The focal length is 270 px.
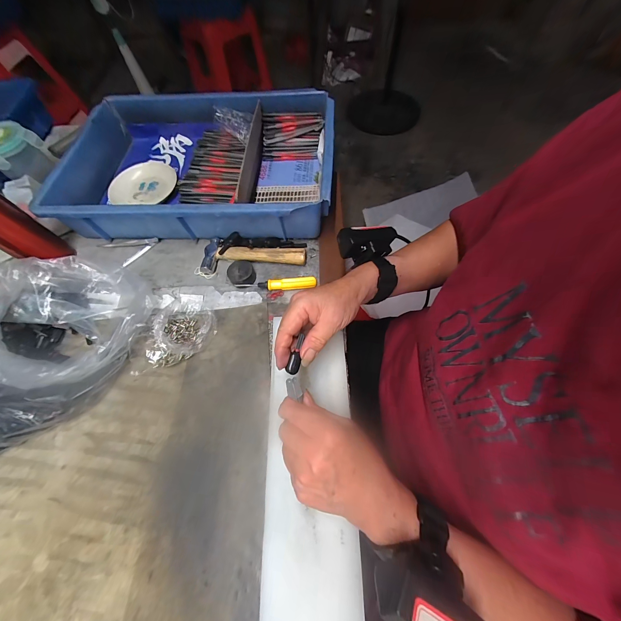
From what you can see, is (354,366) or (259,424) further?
(354,366)

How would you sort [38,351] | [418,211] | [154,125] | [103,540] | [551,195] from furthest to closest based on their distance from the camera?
[418,211], [154,125], [38,351], [103,540], [551,195]

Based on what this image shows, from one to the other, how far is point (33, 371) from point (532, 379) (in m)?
0.46

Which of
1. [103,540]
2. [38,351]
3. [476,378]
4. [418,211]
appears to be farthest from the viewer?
[418,211]

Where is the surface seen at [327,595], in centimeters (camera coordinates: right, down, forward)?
(1.5, 25.8, 24.3)

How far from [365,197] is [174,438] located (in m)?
1.41

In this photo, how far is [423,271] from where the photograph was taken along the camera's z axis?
33.0cm

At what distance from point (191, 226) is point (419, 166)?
1522 mm

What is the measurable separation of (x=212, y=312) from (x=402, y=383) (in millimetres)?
268

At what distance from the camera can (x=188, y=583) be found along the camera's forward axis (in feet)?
0.85

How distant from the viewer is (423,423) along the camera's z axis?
0.904 feet

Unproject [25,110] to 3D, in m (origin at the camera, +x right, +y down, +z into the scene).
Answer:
(-0.577, -0.406, 0.543)

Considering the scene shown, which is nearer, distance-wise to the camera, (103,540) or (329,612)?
(329,612)

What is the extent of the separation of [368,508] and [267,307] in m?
0.26

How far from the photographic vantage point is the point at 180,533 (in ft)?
0.91

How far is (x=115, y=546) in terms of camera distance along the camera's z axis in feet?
0.90

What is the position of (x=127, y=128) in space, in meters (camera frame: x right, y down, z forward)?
(-0.377, -0.374, 0.551)

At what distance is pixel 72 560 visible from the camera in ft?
0.89

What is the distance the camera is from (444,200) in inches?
35.89

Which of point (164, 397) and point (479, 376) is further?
point (164, 397)

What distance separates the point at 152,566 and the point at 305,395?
0.756 feet

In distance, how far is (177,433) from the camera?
31.7 centimetres

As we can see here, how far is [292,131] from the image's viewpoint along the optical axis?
51.6 centimetres
